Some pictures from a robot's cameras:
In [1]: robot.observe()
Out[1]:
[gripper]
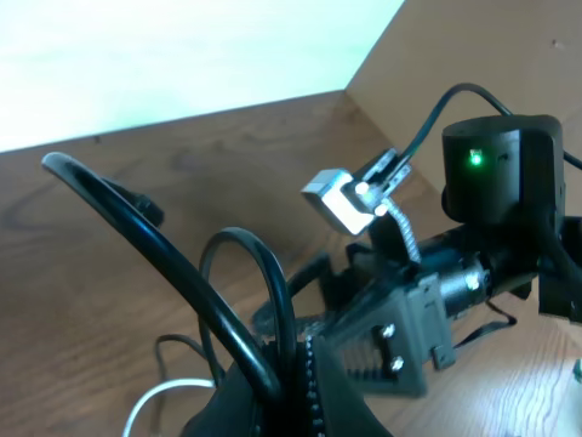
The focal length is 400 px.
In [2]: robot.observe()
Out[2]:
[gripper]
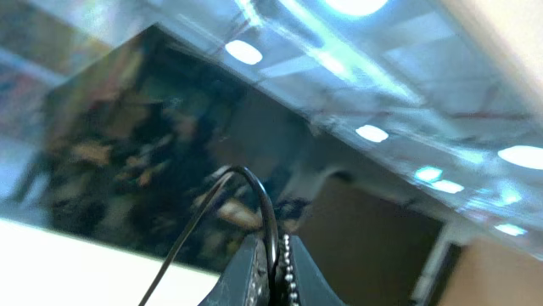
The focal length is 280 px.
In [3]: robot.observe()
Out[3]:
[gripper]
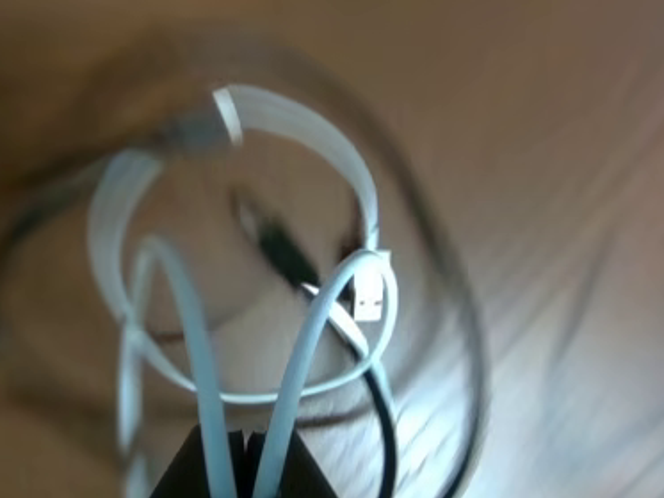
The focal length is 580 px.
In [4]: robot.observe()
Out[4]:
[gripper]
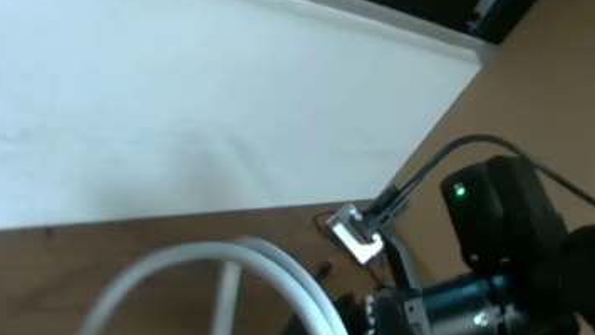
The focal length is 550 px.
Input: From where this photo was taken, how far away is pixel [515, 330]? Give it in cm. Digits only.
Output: 35.1
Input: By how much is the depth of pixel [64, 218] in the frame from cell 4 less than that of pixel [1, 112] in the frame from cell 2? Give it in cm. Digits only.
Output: 81.2
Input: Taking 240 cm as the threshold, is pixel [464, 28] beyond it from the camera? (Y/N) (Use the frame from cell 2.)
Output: N
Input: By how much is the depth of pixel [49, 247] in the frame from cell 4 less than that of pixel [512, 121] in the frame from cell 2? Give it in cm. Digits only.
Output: 111.4
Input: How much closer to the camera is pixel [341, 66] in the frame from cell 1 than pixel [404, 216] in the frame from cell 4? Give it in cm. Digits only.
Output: 18.3
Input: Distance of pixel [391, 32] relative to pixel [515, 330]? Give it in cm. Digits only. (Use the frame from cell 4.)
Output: 51.4
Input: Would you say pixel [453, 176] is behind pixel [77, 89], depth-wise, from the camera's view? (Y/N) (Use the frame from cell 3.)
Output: Y
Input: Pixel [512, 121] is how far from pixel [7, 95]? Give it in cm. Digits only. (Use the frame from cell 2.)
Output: 307.5
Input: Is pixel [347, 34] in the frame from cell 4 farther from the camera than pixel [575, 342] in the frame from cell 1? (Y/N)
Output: N
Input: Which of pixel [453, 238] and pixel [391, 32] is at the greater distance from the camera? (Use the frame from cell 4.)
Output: pixel [453, 238]
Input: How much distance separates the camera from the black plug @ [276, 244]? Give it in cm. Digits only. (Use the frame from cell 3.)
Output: 22.5
